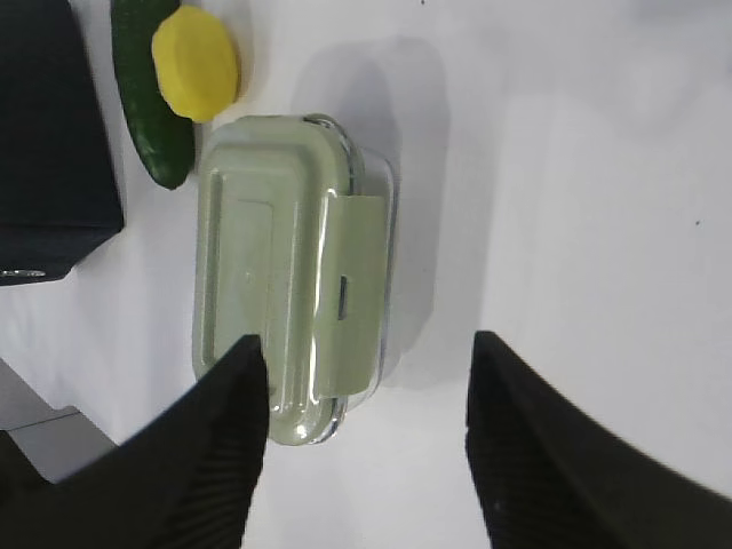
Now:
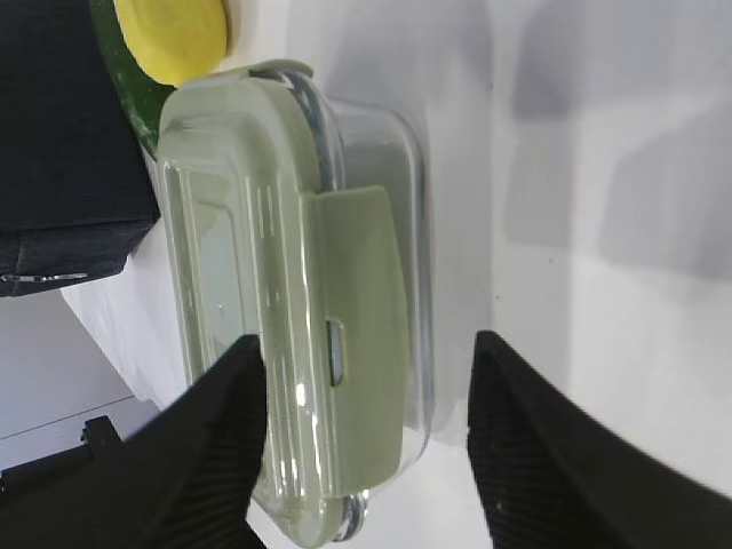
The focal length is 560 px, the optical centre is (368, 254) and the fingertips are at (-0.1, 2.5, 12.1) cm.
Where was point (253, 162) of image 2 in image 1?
[304, 173]
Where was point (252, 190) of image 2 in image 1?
[301, 191]
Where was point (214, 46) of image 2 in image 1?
[228, 94]
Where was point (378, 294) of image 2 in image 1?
[371, 265]
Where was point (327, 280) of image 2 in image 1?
[345, 251]
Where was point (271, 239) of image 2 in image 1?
[310, 223]
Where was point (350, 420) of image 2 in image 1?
[346, 343]
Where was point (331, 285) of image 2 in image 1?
[347, 254]
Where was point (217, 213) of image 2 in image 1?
[258, 207]
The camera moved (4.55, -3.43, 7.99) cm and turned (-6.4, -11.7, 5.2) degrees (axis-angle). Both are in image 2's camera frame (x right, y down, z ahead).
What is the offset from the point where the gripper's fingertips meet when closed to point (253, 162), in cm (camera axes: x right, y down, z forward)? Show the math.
In image 1: (304, 173)
Lens distortion: small
With the camera's turn undone = (304, 173) rotated by (6.4, 11.7, -5.2) degrees = (408, 109)
Shift in x = 408 − 253 = 155 px
Pixels from centre = 408 − 368 = 40 px
Depth = (focal length × move right − pixels from centre × move ahead) / shift = (560 × 4.55 − 40 × 7.99) / 155 = (2548 − 319.6) / 155 = 2228.4 / 155 = 14.4 cm
Right of the camera = (x − centre x) × depth / focal length = (253 − 368) × 14.4 / 560 = -3.0 cm
Down from the camera = (y − centre y) × depth / focal length = (162 − 254) × 14.4 / 560 = -2.4 cm
From the fingertips = (right, down, depth) − fingertips = (-3.0, -2.4, 14.4) − (-0.1, 2.5, 12.1) = (-2.9, -4.9, 2.3) cm
Between the fingers? no
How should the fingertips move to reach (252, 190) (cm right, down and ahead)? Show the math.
In image 1: (301, 191)
Lens distortion: small
With the camera's turn undone = (301, 191) rotated by (6.4, 11.7, -5.2) degrees = (407, 128)
Shift in x = 407 − 252 = 155 px
Pixels from centre = 407 − 368 = 39 px
Depth = (focal length × move right − pixels from centre × move ahead) / shift = (560 × 4.55 − 39 × 7.99) / 155 = (2548 − 311.61) / 155 = 2236.39 / 155 = 14.4 cm
Right of the camera = (x − centre x) × depth / focal length = (252 − 368) × 14.4 / 560 = -3.0 cm
Down from the camera = (y − centre y) × depth / focal length = (190 − 254) × 14.4 / 560 = -1.6 cm
From the fingertips = (right, down, depth) − fingertips = (-3.0, -1.6, 14.4) − (-0.1, 2.5, 12.1) = (-2.9, -4.1, 2.3) cm
Between the fingers? no
